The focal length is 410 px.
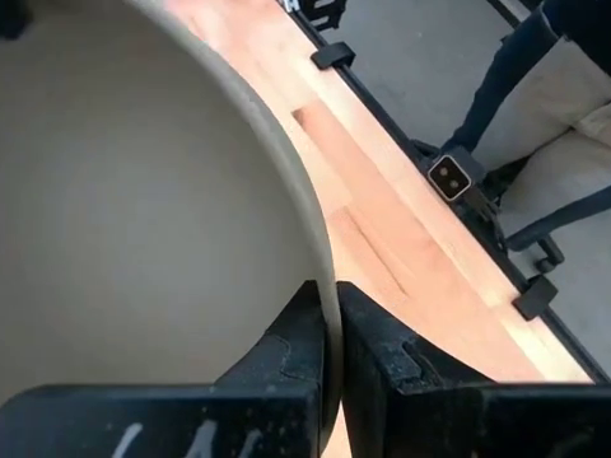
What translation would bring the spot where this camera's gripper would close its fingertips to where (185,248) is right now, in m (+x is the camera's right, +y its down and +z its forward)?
(-0.046, -0.014, 0.024)

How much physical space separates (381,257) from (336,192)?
3.53 inches

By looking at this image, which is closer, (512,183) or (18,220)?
(18,220)

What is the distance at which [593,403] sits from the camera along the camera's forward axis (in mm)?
35

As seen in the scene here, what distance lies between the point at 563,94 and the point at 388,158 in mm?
303

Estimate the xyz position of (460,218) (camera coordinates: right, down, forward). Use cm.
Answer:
(17.9, -1.3, 48.4)

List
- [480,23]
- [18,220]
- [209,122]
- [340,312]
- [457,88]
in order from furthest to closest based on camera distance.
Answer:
[480,23]
[457,88]
[18,220]
[209,122]
[340,312]

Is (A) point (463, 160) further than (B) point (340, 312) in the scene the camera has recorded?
Yes

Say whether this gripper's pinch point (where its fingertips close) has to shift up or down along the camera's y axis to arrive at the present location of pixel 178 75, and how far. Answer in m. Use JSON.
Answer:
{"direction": "up", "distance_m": 0.060}

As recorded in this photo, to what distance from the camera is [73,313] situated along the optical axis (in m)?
0.144

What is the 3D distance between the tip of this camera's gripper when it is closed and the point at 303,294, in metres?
0.017

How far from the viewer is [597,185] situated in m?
0.652

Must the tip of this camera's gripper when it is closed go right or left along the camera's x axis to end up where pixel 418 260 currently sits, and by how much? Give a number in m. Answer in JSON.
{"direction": "right", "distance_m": 0.116}

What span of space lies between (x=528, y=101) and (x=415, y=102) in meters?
0.784

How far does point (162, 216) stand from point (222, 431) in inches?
4.20

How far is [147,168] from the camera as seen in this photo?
0.125m

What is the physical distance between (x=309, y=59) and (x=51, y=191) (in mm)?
487

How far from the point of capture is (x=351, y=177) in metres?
0.487

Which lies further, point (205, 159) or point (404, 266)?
point (404, 266)

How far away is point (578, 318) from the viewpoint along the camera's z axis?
125.6 centimetres

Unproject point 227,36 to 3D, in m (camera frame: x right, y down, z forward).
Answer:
(-0.104, -0.256, 0.545)

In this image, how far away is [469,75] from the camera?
1506 mm

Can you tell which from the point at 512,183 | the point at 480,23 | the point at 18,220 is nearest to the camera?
the point at 18,220

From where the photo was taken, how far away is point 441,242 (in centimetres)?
47.0

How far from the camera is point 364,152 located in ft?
1.661

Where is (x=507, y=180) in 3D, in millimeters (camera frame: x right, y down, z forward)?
(394, -96, 815)

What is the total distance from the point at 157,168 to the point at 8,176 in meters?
0.049
